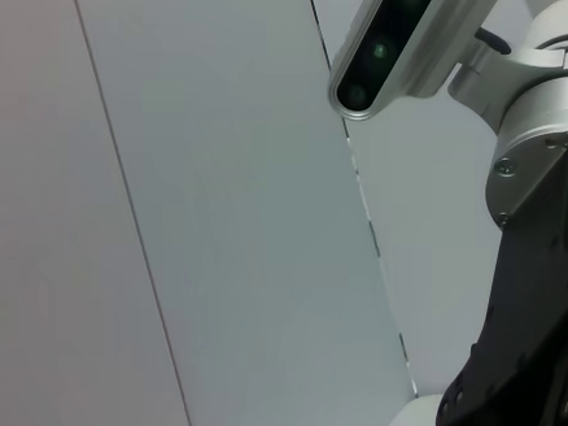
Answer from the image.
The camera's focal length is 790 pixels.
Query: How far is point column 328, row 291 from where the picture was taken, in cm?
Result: Depth: 80.5 cm.
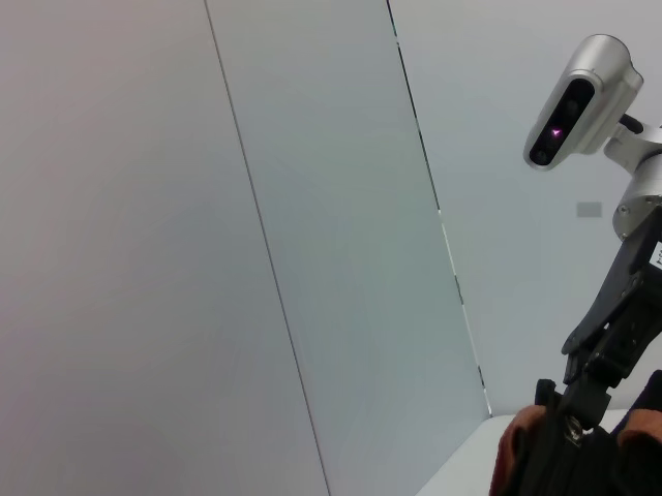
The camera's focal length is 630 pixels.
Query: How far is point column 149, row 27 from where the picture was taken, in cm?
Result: Depth: 52.1 cm.
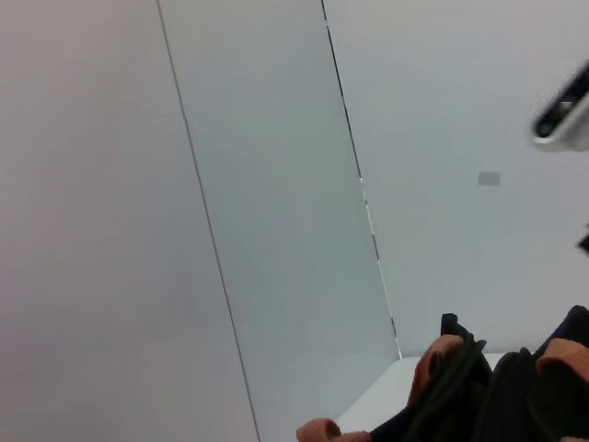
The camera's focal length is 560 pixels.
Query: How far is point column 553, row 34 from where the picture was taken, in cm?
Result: Depth: 76.8 cm.
